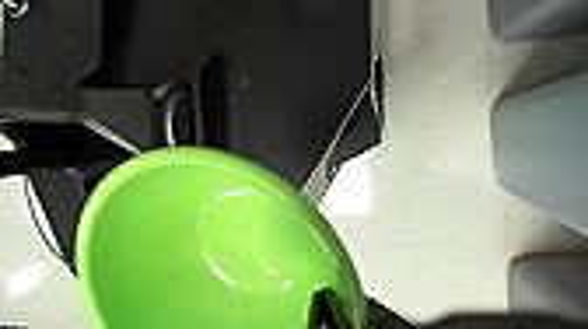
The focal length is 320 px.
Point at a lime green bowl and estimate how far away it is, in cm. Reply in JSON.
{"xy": [208, 250], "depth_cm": 16.9}
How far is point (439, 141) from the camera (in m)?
0.68
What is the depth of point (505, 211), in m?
0.67
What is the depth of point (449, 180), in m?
0.68
